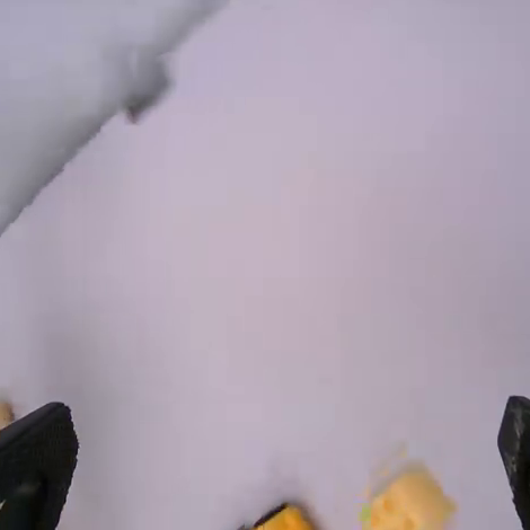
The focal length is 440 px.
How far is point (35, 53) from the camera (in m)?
0.39
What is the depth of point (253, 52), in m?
0.36
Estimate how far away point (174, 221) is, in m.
0.40
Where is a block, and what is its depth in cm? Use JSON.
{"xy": [412, 503], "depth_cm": 27.4}
